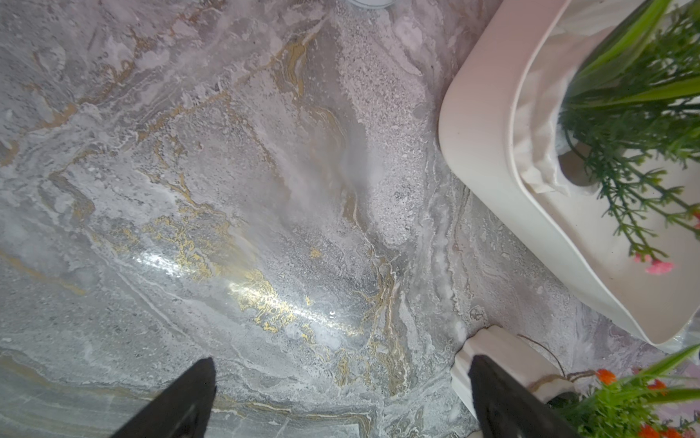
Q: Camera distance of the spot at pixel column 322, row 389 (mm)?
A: 242 mm.
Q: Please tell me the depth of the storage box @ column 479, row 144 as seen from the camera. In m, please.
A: 0.163 m.
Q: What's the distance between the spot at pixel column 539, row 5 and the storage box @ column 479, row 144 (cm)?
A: 7.3 cm.
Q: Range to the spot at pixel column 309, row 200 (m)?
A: 0.192 m.
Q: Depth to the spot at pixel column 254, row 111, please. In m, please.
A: 0.165 m.
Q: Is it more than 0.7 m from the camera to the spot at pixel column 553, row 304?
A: No.
